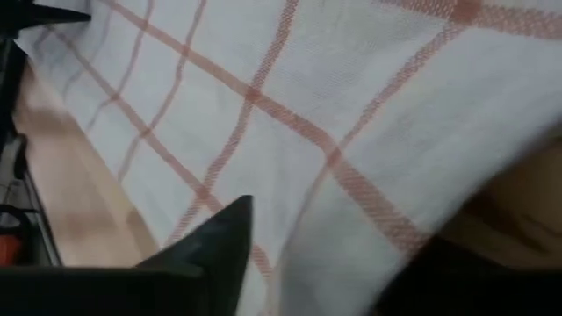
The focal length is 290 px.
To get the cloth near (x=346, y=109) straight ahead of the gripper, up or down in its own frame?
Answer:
Up.
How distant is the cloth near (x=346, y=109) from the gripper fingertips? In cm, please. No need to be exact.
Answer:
4 cm.
